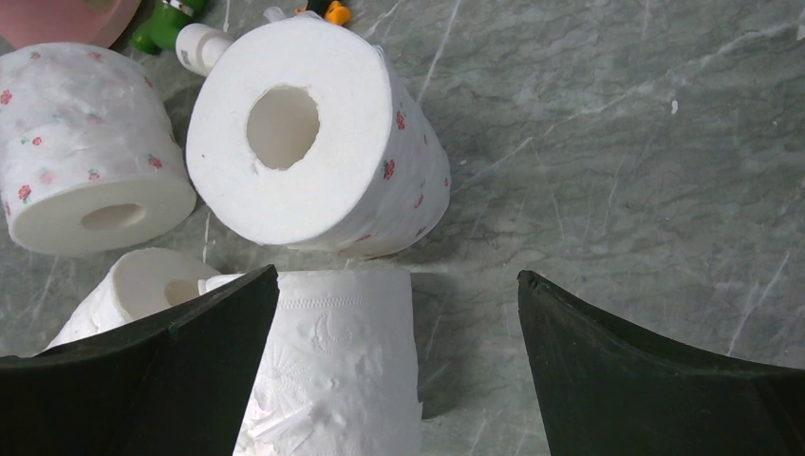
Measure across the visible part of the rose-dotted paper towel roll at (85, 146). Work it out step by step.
Physical size ≈ 15.0 cm
Opposite edges: (61, 44), (110, 248)
Size in pixels = √((110 − 61)² + (248 − 44)²) = 210 px
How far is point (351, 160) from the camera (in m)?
0.18
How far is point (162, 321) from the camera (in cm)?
9.3
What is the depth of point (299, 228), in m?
0.18
